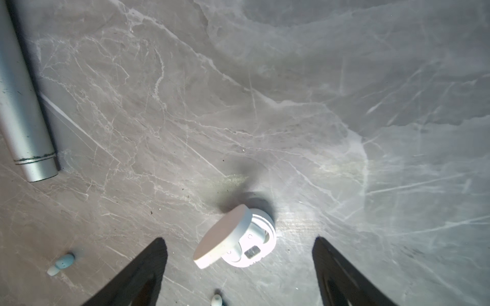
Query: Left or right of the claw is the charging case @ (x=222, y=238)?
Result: I'd say left.
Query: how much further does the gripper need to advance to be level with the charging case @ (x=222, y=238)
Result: The charging case @ (x=222, y=238): 1.9 centimeters.
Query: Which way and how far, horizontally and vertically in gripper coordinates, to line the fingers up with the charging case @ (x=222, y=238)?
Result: Move the gripper 1.0 centimeters to the left and 2.0 centimeters down.
